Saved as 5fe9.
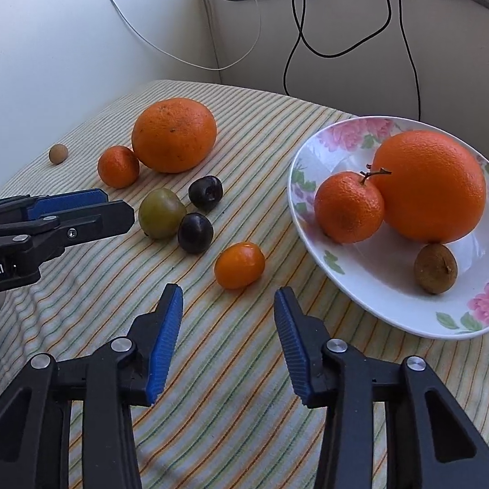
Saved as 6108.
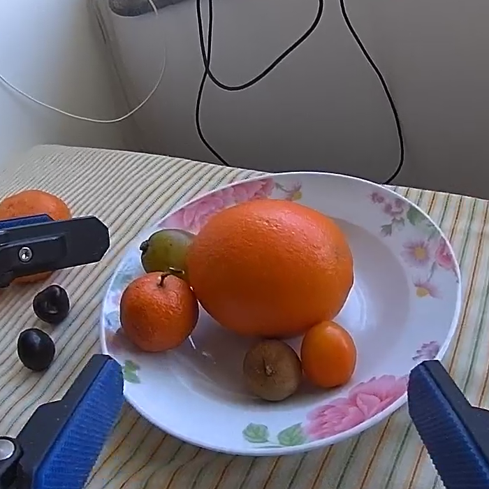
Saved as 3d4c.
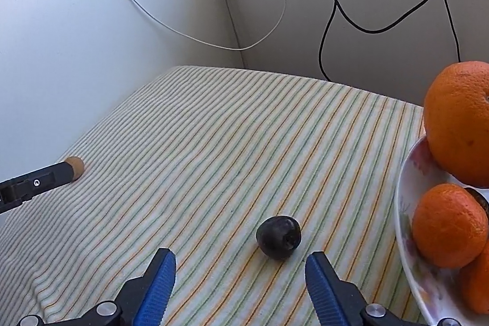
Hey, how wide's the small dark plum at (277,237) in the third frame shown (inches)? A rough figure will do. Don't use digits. One inch
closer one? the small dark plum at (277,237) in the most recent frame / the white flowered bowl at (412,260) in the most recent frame The white flowered bowl
